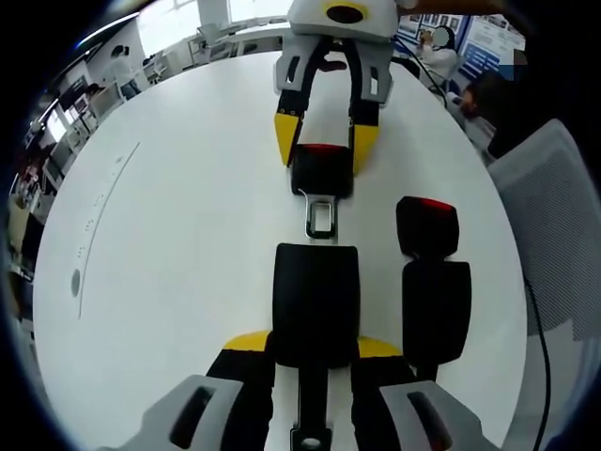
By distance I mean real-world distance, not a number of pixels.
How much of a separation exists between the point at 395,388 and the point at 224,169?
0.217 m

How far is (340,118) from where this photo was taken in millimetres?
216

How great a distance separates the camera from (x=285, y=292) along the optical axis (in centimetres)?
11.0

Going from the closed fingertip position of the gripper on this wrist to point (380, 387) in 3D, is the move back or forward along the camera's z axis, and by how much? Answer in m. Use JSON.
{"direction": "back", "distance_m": 0.058}

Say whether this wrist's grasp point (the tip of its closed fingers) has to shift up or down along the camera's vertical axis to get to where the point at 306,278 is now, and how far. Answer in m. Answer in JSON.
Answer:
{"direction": "up", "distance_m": 0.037}

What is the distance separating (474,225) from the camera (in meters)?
0.165

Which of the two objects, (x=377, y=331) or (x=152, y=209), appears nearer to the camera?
(x=377, y=331)

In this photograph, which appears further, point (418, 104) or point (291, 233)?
point (418, 104)

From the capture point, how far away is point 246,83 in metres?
0.269

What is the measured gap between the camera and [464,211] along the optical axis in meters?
0.170

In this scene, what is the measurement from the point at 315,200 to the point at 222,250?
87 millimetres

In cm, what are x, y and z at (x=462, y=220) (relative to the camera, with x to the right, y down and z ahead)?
(16.4, -2.2, 16.6)

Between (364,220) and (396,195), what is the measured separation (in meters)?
0.046

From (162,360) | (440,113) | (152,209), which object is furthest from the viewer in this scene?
(440,113)

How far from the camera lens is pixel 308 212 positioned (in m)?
0.159

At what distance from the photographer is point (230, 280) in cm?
14.1

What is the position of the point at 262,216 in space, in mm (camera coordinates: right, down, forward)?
(-39, -20, 162)

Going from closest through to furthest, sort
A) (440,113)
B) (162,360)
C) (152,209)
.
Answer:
1. (162,360)
2. (152,209)
3. (440,113)

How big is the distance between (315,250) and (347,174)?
0.079 meters

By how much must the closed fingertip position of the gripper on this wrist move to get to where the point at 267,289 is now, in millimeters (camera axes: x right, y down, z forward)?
(-34, -23, 24)

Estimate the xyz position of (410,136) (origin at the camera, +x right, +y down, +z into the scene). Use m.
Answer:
(0.133, -0.136, 0.210)

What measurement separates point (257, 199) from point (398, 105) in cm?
27.4

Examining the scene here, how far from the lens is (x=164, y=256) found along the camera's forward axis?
14.6cm

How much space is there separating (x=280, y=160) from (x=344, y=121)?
0.104 m

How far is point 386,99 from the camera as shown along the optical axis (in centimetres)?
13.0

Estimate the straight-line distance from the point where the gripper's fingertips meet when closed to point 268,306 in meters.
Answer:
0.040

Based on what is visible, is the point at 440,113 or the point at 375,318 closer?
the point at 375,318
